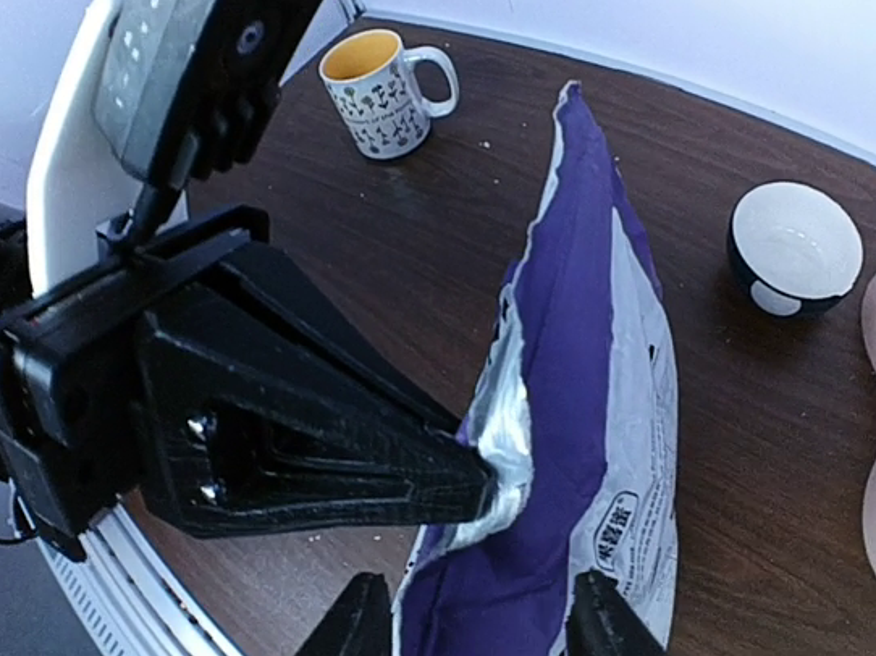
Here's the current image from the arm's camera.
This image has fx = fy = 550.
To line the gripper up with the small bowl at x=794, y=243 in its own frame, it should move 27.1 cm right and 3.0 cm down.
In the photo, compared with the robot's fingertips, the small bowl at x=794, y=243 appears higher.
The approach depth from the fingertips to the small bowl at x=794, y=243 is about 33.3 cm.
